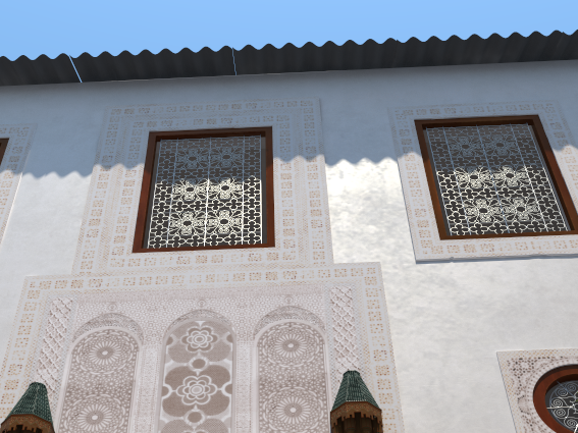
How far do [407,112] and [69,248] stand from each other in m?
1.92

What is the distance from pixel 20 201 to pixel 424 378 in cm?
218

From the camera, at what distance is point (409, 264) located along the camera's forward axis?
392 centimetres

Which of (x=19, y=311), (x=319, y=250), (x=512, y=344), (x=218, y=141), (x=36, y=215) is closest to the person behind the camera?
(x=512, y=344)

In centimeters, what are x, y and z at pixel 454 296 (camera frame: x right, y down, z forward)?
(69, 34, 375)

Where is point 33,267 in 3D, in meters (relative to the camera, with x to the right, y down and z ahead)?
(-1.14, 0.23, 3.98)

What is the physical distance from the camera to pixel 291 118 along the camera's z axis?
4.84m

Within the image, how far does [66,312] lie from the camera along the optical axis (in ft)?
12.3

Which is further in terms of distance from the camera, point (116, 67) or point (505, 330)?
point (116, 67)

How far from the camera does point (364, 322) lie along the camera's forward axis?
3.64 meters

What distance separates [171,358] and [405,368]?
926 millimetres

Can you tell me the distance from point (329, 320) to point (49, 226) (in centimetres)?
145

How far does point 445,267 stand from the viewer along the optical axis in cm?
390

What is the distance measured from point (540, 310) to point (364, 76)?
1.97 metres

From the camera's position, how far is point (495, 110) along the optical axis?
4.83m

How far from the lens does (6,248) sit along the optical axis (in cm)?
409

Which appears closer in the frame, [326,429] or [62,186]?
[326,429]

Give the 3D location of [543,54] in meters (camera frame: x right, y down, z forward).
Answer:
(1.45, -0.91, 5.31)

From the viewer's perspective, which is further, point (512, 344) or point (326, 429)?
point (512, 344)

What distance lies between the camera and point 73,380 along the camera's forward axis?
344cm

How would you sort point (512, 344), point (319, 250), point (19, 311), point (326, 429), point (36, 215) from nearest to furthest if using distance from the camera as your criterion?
point (326, 429) < point (512, 344) < point (19, 311) < point (319, 250) < point (36, 215)

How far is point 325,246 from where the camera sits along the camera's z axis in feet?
13.2

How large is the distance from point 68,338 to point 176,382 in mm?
531
